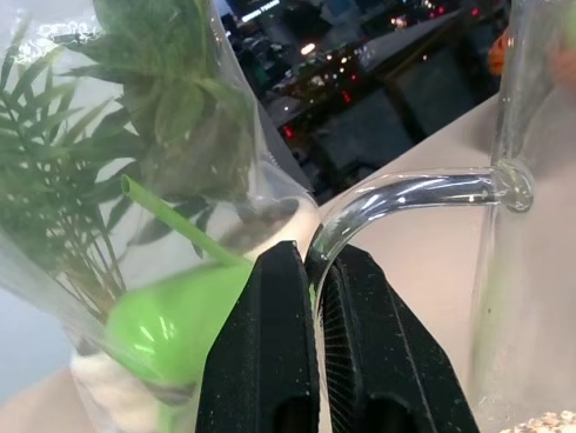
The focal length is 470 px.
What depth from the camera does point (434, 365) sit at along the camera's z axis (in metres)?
0.064

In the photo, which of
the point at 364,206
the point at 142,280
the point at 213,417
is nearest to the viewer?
the point at 213,417

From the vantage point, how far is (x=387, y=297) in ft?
0.242

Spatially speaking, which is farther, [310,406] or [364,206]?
[364,206]

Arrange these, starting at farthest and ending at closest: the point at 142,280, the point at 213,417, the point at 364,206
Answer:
the point at 142,280, the point at 364,206, the point at 213,417

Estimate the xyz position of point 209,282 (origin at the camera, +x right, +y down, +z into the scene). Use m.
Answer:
(-0.041, 0.035, 0.240)

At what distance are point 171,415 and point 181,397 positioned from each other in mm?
35

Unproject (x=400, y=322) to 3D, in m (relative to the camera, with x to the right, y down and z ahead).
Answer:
(0.017, 0.016, 0.070)

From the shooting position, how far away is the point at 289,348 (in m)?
0.064

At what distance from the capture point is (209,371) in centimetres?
6.4

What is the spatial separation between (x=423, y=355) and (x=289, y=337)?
19 mm

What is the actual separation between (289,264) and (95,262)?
192 mm

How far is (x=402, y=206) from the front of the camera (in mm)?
83

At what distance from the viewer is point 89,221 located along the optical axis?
23.4 cm

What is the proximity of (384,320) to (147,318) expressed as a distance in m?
0.181

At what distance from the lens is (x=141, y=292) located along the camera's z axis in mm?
237

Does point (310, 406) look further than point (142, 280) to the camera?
No

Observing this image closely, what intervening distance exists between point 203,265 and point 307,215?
3.12 inches

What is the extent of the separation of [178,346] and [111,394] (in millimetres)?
100

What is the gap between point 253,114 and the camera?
10.98 inches

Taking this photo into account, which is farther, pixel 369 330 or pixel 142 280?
pixel 142 280

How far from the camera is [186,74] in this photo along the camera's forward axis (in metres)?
0.238

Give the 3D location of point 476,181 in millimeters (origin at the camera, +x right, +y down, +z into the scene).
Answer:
(33, -6, 83)
